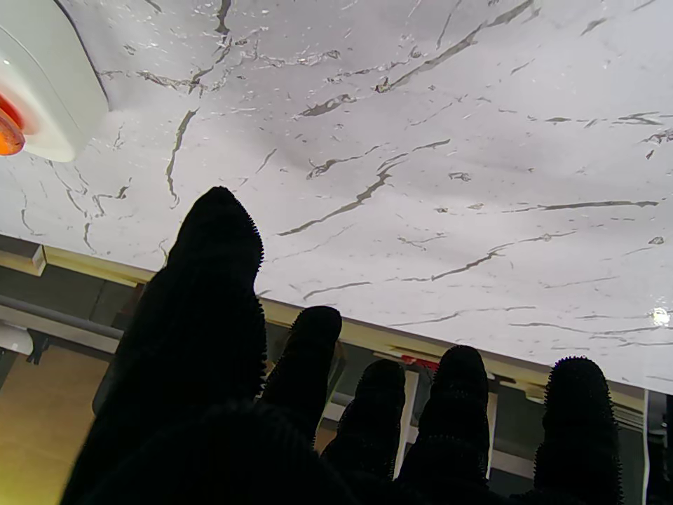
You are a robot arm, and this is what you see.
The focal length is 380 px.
The camera sees the spot at <658, 252> at a depth of 16.7 centimetres.
Taking the spot at <500, 145> as the reference, the spot at <281, 128> is farther away by 3.1 centimetres.
Along the depth axis, the spot at <26, 227> lies beyond the spot at <313, 229> by 25.1 centimetres.
Measured in 3D, the distance from the spot at <281, 128> to the spot at <587, 172> is 12.6 centimetres.
The estimated depth of the spot at <137, 167> from the camera is 25.3 centimetres.
The camera's distance to the spot at <587, 172> comes out to 14.1 centimetres.
The distance separating the spot at <26, 227> and the spot at <313, 229> is roughly 45.9 centimetres.
